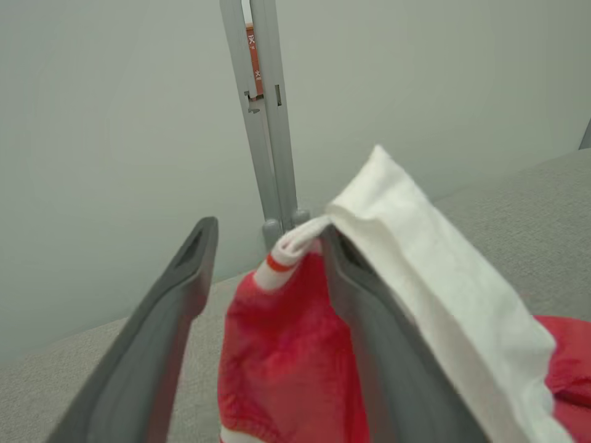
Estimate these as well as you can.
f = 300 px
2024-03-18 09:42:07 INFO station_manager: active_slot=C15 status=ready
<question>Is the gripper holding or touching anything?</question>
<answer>Yes, it seems to have hold of a piece of fabric.</answer>
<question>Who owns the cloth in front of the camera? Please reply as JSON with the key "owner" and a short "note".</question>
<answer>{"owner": null, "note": "The photo can't show who owns the cloth."}</answer>
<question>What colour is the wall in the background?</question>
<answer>The wall is a pale greyish green.</answer>
<question>What distance separates the spot @ (262, 123) from the camera? Roughly is fine.</question>
<answer>0.51 m.</answer>
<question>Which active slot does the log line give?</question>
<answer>Slot C15</answer>
<question>How far from the camera would you say the point at (324, 59) is? Roughly is fine.</question>
<answer>0.49 m.</answer>
